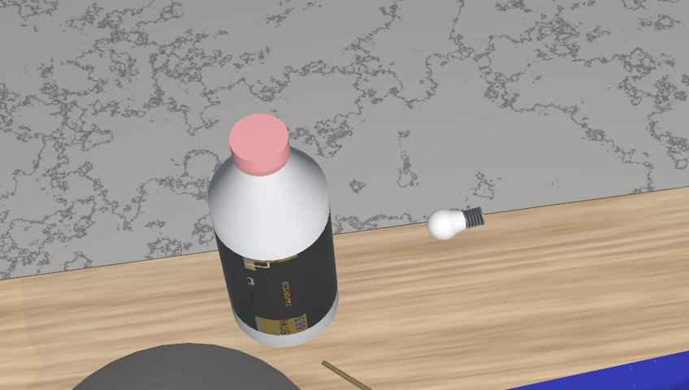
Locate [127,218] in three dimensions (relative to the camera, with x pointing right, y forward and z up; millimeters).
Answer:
(-259, 1692, -28)

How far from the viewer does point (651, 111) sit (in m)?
1.744

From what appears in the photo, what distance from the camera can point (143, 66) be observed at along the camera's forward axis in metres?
1.821

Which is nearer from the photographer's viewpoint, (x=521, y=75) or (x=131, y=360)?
(x=131, y=360)

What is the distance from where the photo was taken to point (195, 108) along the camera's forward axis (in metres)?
1.779

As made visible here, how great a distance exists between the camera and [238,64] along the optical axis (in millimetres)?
1815

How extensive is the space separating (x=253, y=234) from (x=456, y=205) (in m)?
0.964

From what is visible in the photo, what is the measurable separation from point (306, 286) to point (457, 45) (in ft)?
3.524

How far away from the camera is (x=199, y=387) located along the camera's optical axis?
809mm

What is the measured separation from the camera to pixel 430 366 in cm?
82.1

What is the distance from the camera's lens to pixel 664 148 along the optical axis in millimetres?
1713

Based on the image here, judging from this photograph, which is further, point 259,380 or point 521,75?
point 521,75

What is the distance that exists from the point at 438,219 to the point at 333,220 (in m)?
0.826

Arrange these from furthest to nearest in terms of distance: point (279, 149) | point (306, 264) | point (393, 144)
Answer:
1. point (393, 144)
2. point (306, 264)
3. point (279, 149)

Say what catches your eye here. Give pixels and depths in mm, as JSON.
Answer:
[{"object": "bottle", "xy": [274, 235], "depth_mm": 734}]

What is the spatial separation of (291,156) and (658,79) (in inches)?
44.52

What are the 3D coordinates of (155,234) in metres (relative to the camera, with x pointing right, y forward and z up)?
(-0.224, 1.677, -0.047)

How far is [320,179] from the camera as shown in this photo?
29.53 inches
